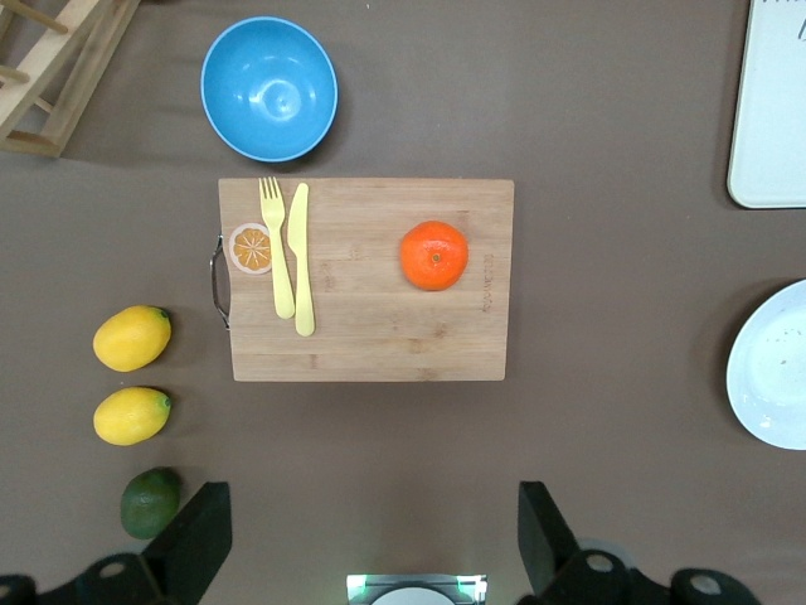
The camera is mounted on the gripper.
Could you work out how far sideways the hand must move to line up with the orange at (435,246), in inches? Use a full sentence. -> I need to move sideways to line up with the orange at (435,246), and the move is 1.5 inches to the right.
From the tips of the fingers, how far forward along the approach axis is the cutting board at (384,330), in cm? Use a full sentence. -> The fingertips would come level with the cutting board at (384,330) after a forward move of 41.6 centimeters.
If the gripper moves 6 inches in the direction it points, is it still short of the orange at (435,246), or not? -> yes
